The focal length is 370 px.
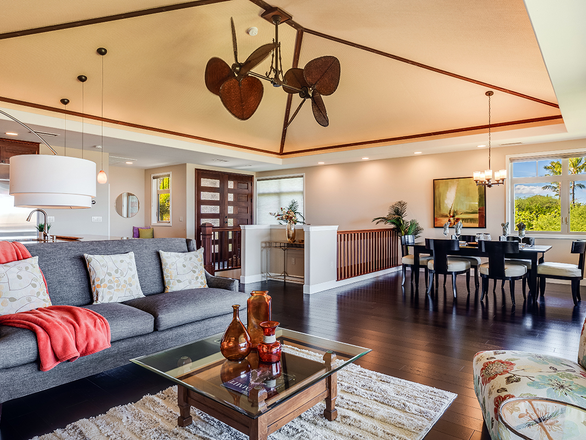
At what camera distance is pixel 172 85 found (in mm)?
6054

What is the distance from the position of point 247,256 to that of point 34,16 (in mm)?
4414

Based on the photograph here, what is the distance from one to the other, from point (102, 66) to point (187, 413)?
4889 millimetres

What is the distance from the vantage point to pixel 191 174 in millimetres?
9530

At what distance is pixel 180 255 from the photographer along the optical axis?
3825mm

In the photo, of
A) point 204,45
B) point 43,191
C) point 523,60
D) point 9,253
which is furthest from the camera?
point 204,45

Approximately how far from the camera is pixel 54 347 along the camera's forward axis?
2352 mm

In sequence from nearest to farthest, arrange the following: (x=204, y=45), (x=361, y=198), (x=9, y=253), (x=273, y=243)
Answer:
(x=9, y=253), (x=204, y=45), (x=273, y=243), (x=361, y=198)

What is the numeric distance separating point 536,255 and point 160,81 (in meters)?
5.96

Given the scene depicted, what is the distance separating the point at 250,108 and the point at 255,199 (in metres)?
7.15

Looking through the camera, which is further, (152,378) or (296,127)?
(296,127)

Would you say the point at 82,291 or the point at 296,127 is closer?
the point at 82,291

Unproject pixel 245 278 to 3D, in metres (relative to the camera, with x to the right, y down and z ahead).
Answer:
(-0.86, 1.06, 6.79)

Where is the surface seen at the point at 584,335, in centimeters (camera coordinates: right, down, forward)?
(159, 63, 201)

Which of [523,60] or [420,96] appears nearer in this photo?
[523,60]

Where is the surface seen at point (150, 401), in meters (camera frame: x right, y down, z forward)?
(-0.92, 1.17, 2.42)

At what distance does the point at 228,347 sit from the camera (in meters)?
2.11

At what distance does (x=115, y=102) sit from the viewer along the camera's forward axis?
19.8ft

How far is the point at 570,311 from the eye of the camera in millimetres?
4593

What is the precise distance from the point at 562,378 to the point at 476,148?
20.9 feet

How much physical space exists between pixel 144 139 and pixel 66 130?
1.31 meters

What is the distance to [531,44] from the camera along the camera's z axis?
3964mm

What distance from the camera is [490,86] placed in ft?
18.2
